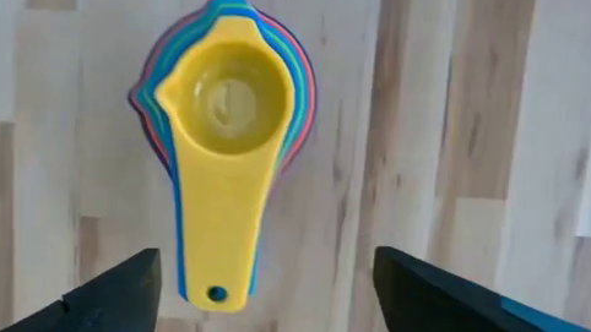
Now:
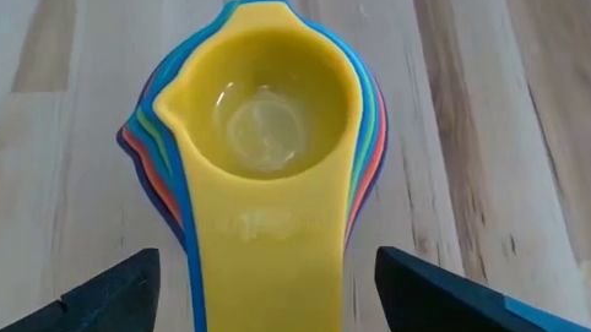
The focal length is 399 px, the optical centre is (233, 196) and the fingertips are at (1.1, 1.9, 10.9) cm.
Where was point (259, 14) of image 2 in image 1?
[233, 28]
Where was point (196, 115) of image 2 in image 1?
[184, 99]
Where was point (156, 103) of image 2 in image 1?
[157, 93]
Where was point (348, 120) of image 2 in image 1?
[282, 118]
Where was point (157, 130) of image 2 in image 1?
[157, 109]
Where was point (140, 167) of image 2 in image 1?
[144, 122]
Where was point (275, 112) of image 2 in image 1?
[239, 88]
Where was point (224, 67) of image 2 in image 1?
[206, 63]
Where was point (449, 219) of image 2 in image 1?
[361, 159]
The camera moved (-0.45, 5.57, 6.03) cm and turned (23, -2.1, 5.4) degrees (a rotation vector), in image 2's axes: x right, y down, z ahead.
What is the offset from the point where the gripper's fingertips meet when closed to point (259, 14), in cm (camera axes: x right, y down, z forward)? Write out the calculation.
Match in image 1: (233, 28)
Lens distortion: small
Without the rotation = (233, 28) rotated by (-23, 2.1, -5.4) degrees = (240, 197)
Shift in y = 197 − 14 = 183 px
Pixels from centre = 197 − 196 = 1 px
Depth = (focal length × move down − pixels from centre × move ahead) / shift = (399 × 5.57 − 1 × 6.03) / 183 = (2222.43 − 6.03) / 183 = 2216.4 / 183 = 12.1 cm
Right of the camera = (x − centre x) × depth / focal length = (259 − 233) × 12.1 / 399 = 0.8 cm
Down from the camera = (y − centre y) × depth / focal length = (14 − 196) × 12.1 / 399 = -5.5 cm
Offset = (right, down, depth) − fingertips = (0.8, -5.5, 12.1) − (1.1, 1.9, 10.9) = (-0.3, -7.4, 1.2) cm
Would the fingertips close on that exact spot? no
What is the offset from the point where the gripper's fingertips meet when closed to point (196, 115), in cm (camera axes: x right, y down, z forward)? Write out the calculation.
Match in image 1: (184, 99)
Lens distortion: small
Without the rotation = (184, 99) rotated by (-23, 2.1, -5.4) degrees = (198, 266)
Shift in y = 266 − 115 = 151 px
Pixels from centre = 266 − 196 = 70 px
Depth = (focal length × move down − pixels from centre × move ahead) / shift = (399 × 5.57 − 70 × 6.03) / 151 = (2222.43 − 422.1) / 151 = 1800.33 / 151 = 11.9 cm
Right of the camera = (x − centre x) × depth / focal length = (196 − 233) × 11.9 / 399 = -1.1 cm
Down from the camera = (y − centre y) × depth / focal length = (115 − 196) × 11.9 / 399 = -2.4 cm
Offset = (right, down, depth) − fingertips = (-1.1, -2.4, 11.9) − (1.1, 1.9, 10.9) = (-2.2, -4.3, 1.0) cm
Would the fingertips close on that exact spot? no
